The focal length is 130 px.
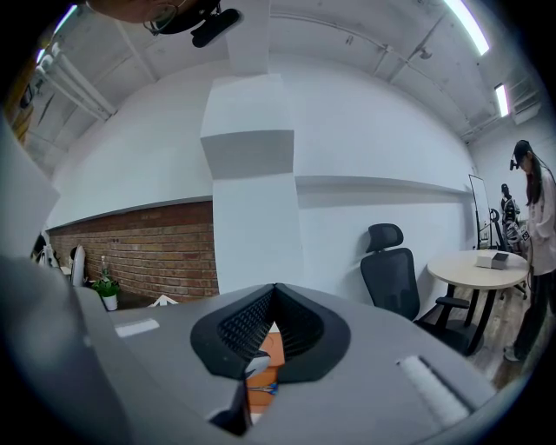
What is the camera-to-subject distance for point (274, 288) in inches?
3.78

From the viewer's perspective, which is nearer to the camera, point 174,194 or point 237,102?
point 237,102

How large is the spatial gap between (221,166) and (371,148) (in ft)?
3.10

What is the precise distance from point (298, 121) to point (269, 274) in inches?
34.86

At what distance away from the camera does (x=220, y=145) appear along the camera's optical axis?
496 mm

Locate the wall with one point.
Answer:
[147, 253]

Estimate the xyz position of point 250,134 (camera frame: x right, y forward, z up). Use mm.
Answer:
(-117, 483, 358)

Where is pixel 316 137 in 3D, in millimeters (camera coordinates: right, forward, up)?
(226, 687, 488)

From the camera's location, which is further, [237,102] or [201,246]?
[201,246]

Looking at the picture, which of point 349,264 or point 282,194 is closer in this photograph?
point 282,194

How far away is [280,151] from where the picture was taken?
55.0 centimetres

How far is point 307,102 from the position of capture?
0.72 meters

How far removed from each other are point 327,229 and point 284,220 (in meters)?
0.35

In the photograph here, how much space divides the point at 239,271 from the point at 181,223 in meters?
0.54

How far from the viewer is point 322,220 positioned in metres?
0.81

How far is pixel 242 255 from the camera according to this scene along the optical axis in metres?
0.58

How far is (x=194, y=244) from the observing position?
0.74 metres

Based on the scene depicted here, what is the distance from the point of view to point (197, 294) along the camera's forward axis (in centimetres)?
70.7
